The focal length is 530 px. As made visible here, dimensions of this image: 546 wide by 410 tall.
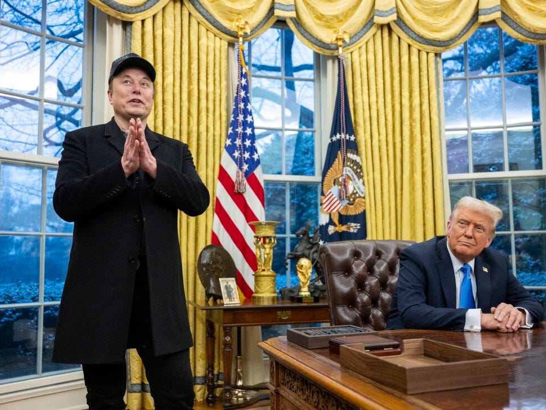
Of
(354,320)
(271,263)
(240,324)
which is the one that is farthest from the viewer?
(271,263)

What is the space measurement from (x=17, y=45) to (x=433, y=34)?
10.2 feet

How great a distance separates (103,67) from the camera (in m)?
3.78

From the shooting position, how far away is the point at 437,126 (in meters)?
4.31

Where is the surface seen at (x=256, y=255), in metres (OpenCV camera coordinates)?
(-0.12, 0.35, 3.67)

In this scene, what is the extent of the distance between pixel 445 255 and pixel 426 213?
221 cm

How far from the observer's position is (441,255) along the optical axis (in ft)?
6.88

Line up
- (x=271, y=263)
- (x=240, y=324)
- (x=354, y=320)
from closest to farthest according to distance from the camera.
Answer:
1. (x=354, y=320)
2. (x=240, y=324)
3. (x=271, y=263)

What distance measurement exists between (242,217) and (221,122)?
75 cm

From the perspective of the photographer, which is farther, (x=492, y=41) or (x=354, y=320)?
(x=492, y=41)

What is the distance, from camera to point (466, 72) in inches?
182

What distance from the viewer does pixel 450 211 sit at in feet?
14.2

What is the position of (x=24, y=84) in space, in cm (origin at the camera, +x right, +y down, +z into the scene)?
(-161, -78, 344)

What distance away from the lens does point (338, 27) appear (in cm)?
427

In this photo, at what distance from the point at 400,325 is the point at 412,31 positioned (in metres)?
3.03

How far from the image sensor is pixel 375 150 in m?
4.23

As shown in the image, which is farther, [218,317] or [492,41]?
[492,41]

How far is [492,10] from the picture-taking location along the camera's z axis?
4.24 meters

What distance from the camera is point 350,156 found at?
13.5ft

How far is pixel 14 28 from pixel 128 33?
72 centimetres

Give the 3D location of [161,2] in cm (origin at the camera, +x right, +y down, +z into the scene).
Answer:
(-79, -143, 376)

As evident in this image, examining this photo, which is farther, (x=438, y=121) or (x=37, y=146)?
(x=438, y=121)

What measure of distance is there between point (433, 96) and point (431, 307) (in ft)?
9.38
